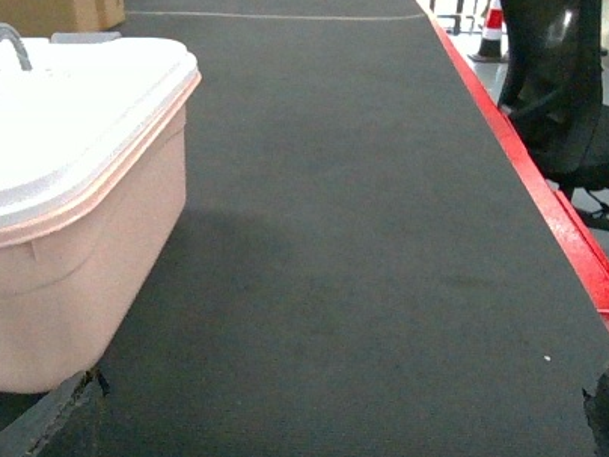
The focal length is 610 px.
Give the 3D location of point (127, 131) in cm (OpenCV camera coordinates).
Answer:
(-11.1, -6.0, 38.0)

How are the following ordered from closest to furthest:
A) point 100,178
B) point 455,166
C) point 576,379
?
1. point 100,178
2. point 576,379
3. point 455,166

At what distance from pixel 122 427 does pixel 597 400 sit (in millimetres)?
336

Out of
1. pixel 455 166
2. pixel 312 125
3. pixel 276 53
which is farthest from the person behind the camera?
pixel 276 53

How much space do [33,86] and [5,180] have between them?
0.560 ft

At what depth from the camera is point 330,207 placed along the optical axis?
0.642 m

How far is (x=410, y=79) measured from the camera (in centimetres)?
106.5

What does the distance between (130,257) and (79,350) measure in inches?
3.29

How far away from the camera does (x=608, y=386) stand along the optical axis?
9.4 centimetres

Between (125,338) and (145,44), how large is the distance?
0.875ft

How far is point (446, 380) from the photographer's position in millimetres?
413

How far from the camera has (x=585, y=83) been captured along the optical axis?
1.632 m

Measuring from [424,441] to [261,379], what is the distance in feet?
0.376

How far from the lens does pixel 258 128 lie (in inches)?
33.43

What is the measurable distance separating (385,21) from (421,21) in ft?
0.291

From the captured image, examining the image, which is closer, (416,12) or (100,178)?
(100,178)

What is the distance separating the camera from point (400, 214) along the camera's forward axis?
63.0 cm

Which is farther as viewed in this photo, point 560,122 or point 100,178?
point 560,122

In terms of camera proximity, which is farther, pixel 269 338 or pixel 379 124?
pixel 379 124

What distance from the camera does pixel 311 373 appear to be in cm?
41.7

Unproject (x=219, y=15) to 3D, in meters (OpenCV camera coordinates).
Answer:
(-0.218, -0.542, 1.559)

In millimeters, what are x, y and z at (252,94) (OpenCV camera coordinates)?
(-85, -217, 988)

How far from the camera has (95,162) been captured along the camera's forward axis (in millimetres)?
335
